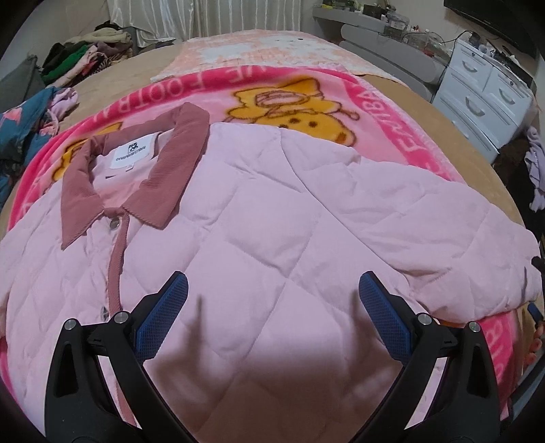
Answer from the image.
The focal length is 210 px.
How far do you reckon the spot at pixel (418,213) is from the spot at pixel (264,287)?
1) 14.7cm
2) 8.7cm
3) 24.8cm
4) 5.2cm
1
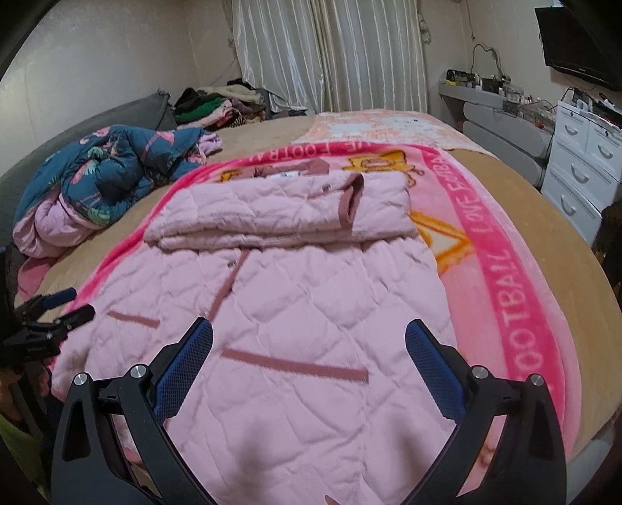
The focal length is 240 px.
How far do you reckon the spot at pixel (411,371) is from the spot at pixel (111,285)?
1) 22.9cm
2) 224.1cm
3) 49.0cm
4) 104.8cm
3
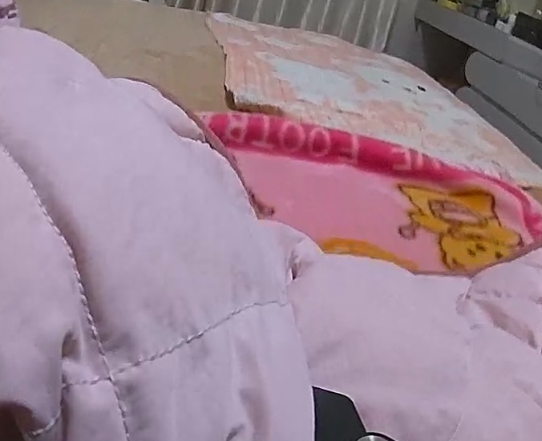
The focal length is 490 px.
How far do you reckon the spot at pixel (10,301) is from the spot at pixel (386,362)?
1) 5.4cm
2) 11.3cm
2
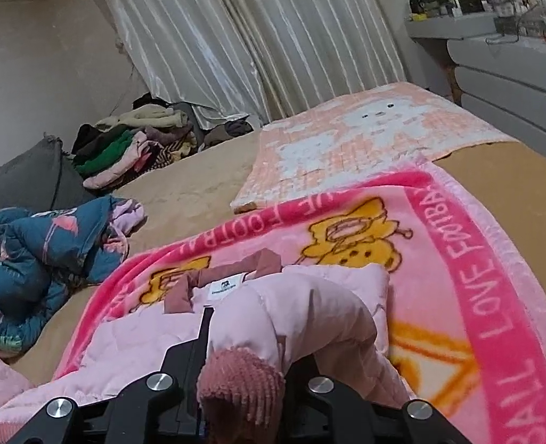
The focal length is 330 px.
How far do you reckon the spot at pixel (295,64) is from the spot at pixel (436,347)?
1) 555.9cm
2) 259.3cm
2
